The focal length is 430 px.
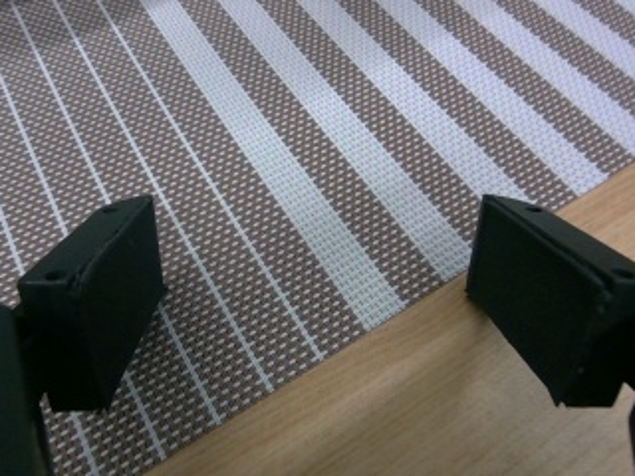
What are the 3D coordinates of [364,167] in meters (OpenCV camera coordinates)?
(0.012, -0.019, 0.117)

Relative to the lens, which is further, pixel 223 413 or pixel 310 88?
pixel 310 88

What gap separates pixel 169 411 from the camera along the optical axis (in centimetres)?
8.9

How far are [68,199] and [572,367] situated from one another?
117mm

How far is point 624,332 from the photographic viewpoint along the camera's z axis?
6.6cm

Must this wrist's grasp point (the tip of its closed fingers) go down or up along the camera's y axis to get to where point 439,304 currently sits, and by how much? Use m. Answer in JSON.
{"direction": "down", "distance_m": 0.020}

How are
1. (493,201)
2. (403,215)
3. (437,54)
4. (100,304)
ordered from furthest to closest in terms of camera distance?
1. (437,54)
2. (403,215)
3. (493,201)
4. (100,304)

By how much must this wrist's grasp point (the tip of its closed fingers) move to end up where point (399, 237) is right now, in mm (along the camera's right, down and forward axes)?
(23, 4, 1)

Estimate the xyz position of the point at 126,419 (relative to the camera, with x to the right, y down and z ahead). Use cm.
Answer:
(-4.0, 3.8, 8.8)

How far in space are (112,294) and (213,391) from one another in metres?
0.034

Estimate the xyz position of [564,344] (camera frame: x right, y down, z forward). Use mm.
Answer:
(39, 17, 71)

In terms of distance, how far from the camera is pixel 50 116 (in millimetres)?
120

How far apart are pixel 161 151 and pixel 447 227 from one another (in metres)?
0.079

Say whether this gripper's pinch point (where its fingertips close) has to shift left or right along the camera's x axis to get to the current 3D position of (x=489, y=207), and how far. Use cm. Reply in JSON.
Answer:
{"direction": "right", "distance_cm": 3.7}

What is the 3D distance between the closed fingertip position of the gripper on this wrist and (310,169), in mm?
16

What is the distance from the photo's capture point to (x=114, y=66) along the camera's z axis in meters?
0.129

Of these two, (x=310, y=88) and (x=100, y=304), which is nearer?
(x=100, y=304)

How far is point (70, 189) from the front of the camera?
11.0 cm

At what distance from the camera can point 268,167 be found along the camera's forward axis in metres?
0.116

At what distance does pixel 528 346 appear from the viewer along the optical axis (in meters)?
0.079

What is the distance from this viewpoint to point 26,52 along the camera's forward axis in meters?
0.131

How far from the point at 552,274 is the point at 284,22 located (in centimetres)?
11.3

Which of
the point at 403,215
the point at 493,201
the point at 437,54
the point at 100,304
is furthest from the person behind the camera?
the point at 437,54

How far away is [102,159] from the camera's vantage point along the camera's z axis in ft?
0.377

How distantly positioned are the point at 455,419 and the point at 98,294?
2.93 inches

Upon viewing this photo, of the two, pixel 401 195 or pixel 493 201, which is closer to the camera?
pixel 493 201
